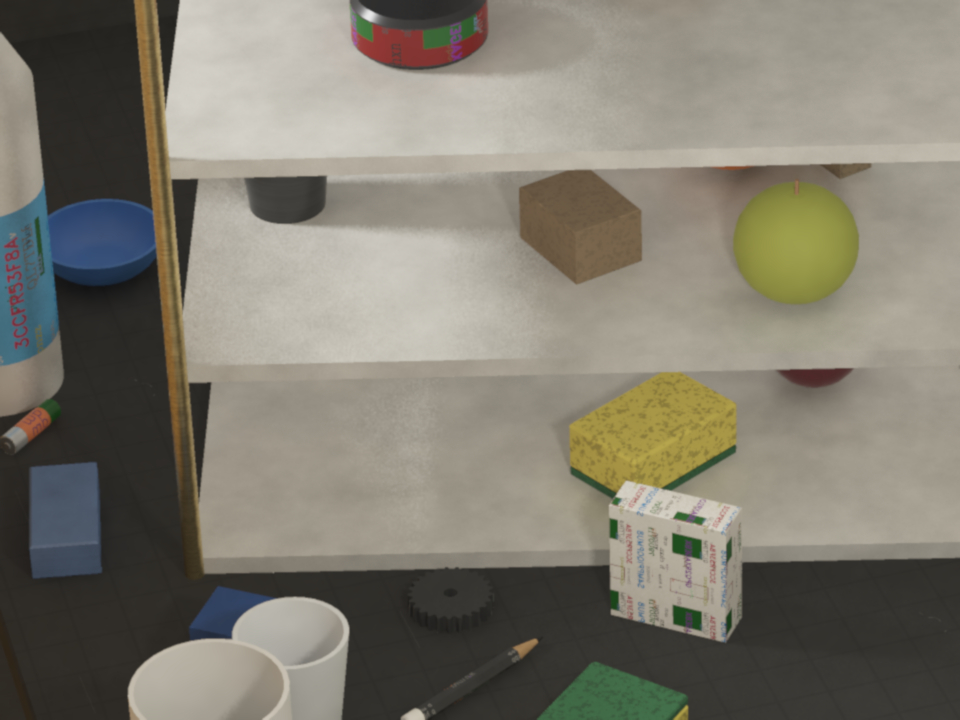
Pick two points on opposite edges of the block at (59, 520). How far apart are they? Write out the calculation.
True size ≈ 4.4 cm
Edges: (30, 521), (99, 519)
Apparent size = √((99 − 30)² + (521 − 519)²) = 69 px
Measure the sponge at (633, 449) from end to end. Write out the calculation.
True size ≈ 10.7 cm
Edges: (581, 480), (725, 397)
Apparent size = √((725 − 581)² + (480 − 397)²) = 166 px
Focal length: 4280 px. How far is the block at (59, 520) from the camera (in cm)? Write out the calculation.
Depth = focal length × true size ÷ apparent size = 4280 × 4.4 ÷ 69 = 272.9 cm
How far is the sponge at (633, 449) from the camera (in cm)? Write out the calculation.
Depth = focal length × true size ÷ apparent size = 4280 × 10.7 ÷ 166 = 275.9 cm
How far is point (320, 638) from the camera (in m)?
2.546
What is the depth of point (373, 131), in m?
2.557
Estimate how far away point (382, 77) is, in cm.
261.0
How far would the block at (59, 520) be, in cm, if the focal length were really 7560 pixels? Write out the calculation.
Depth = focal length × true size ÷ apparent size = 7560 × 4.4 ÷ 69 = 482.1 cm
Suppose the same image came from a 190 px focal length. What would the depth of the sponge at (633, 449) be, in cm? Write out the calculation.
Depth = focal length × true size ÷ apparent size = 190 × 10.7 ÷ 166 = 12.2 cm
